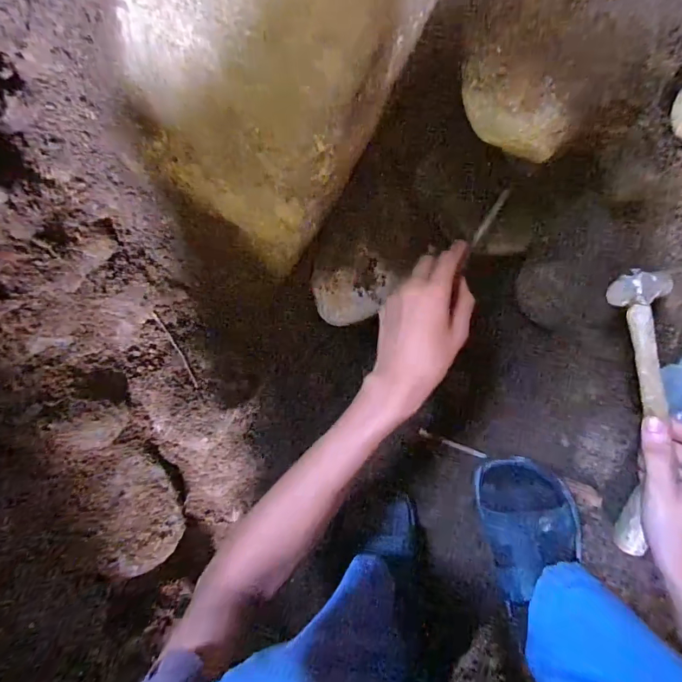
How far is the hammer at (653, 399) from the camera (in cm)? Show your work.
Edges: (640, 269), (627, 553)
Real size across the view ≈ 25.7 cm
Apparent size = √((640 − 627)² + (553 − 269)²) = 284 px
Focal length ≈ 430 px
Distance = focal length × real size / apparent size = 430 × 25.7 / 284 = 38.9 cm
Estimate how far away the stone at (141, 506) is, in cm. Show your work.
Edges: (133, 450), (133, 577)
Real size across the view ≈ 14.4 cm
Apparent size = 577 − 450 = 127 px
Distance = focal length × real size / apparent size = 430 × 14.4 / 127 = 48.8 cm
